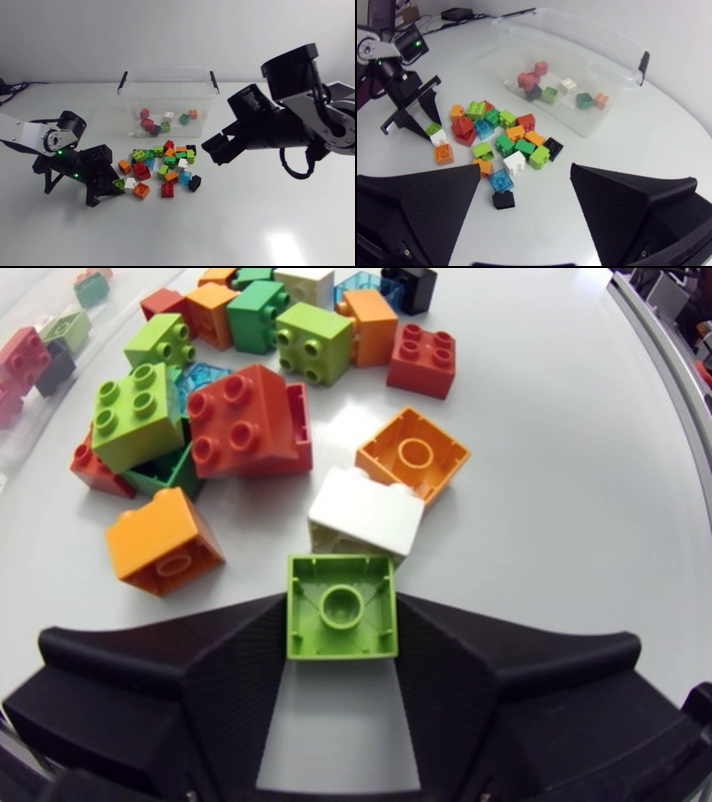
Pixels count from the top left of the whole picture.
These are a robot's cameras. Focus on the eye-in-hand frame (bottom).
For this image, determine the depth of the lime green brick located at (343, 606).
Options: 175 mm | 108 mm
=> 108 mm
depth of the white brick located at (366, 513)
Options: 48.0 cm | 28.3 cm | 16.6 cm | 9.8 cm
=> 9.8 cm
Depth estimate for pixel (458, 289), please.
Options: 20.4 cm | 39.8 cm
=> 20.4 cm
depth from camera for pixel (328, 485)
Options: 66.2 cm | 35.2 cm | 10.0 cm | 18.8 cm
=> 10.0 cm
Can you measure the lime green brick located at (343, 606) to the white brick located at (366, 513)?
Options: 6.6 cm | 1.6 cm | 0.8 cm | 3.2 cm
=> 3.2 cm
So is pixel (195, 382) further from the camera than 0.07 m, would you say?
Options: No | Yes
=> Yes
